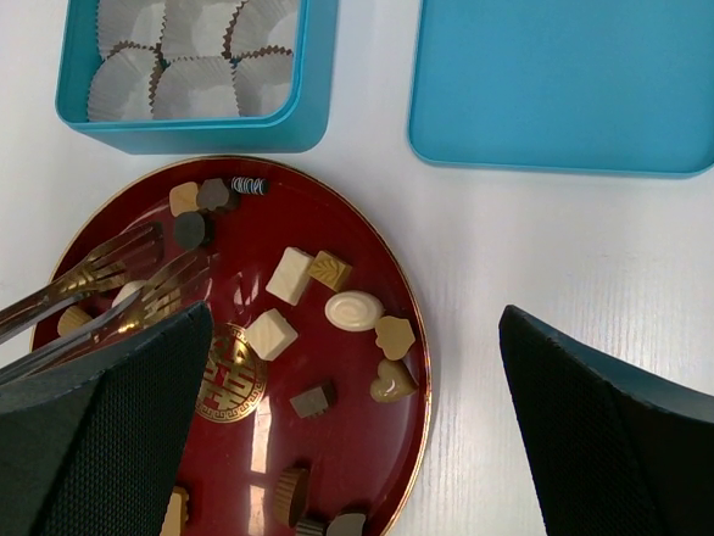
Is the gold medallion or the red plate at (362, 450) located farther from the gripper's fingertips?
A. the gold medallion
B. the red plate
A

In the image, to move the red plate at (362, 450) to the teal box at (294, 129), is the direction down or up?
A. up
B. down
A

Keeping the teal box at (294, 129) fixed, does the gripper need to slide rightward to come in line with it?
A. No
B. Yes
A

